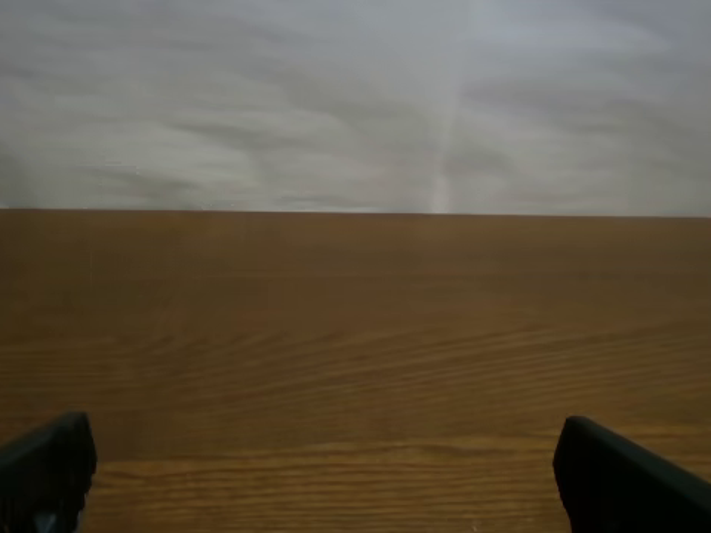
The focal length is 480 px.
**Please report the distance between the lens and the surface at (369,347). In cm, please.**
41.3cm

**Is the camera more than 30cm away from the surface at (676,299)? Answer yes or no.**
yes

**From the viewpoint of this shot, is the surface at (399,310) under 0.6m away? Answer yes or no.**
yes

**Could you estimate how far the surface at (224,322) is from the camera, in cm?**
41.9cm

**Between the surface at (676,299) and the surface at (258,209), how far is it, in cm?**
50.4cm

